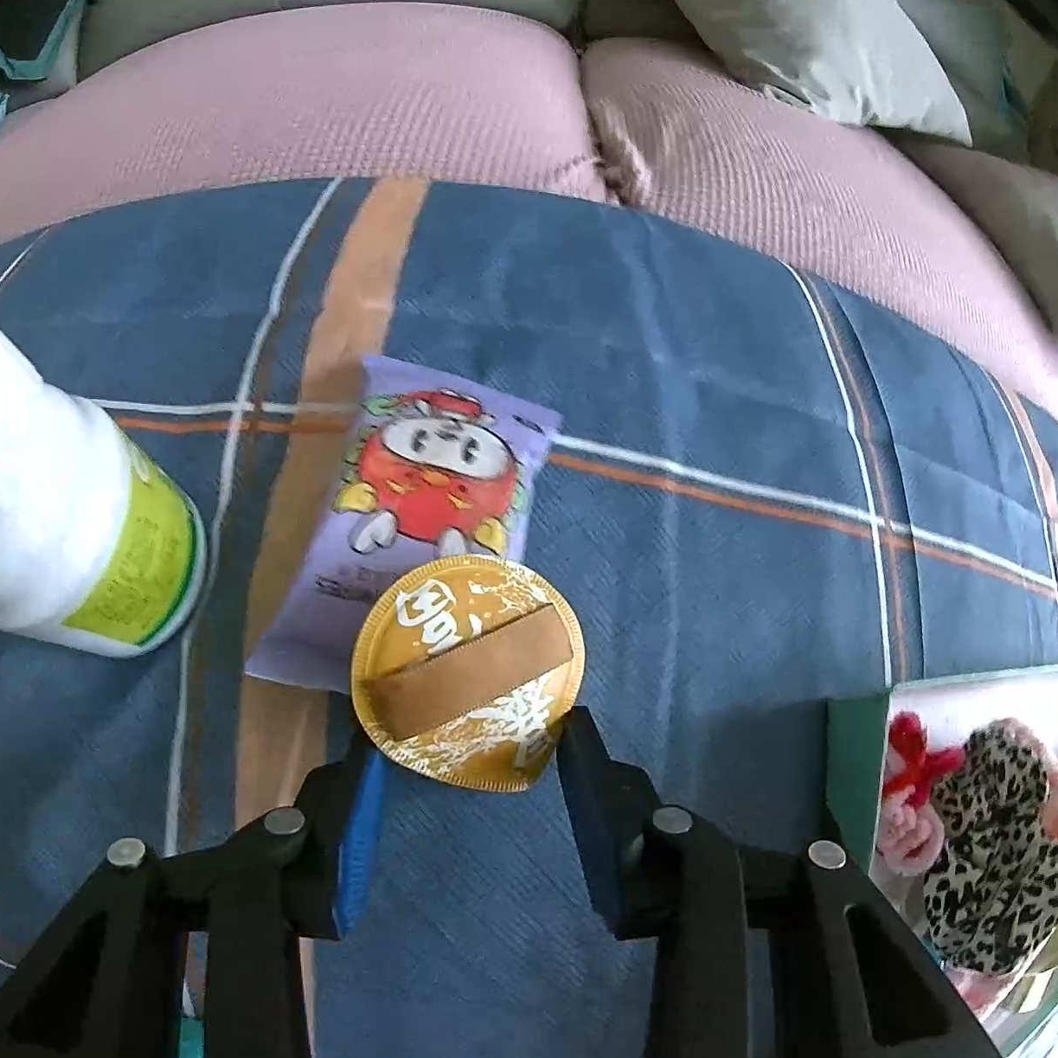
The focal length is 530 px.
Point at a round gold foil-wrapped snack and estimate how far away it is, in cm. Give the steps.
Pixel: (471, 653)
Opposite edges: (421, 772), (512, 563)
Size in the image = √((512 - 421)² + (772 - 563)²) = 228 px
Real size ≈ 4.7 cm
Distance = focal length · real size / size in the image = 530 · 4.7 / 228 = 10.9 cm
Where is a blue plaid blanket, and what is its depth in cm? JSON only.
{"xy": [792, 504], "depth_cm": 16.1}
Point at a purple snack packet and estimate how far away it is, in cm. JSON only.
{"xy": [441, 461], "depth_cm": 13.3}
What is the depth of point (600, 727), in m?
0.139
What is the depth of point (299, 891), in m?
0.065
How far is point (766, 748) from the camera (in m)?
0.140
